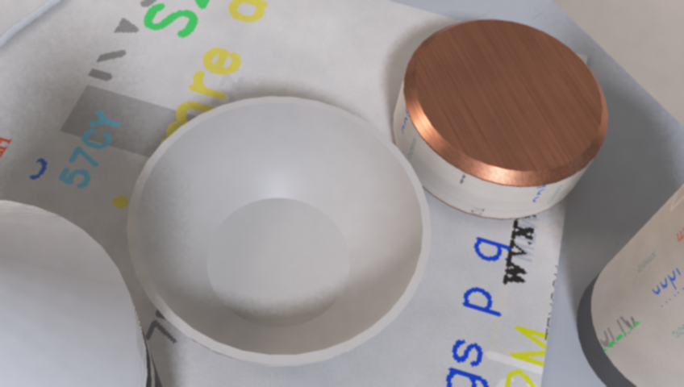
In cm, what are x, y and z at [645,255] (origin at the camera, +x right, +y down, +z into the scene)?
(9.8, 2.0, 24.6)

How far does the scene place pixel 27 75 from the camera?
329mm

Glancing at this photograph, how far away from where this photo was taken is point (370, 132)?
0.937 ft

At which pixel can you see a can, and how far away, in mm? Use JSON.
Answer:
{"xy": [498, 118], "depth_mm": 300}

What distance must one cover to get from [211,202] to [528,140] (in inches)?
4.95

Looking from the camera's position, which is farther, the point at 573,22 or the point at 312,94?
the point at 573,22

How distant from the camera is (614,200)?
1.083 ft

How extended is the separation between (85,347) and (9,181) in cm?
19.2

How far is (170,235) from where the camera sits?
28.0 centimetres

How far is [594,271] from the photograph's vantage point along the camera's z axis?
1.022 feet

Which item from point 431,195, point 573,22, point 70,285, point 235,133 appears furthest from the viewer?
point 573,22

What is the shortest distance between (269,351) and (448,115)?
0.373ft

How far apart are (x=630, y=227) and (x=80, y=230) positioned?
9.58 inches

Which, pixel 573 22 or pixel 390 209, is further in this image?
pixel 573 22

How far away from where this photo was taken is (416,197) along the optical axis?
0.898 ft

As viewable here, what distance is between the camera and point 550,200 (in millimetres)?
308

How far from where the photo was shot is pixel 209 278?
0.938 feet

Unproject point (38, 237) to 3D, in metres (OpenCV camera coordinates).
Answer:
(-0.055, 0.008, 0.138)
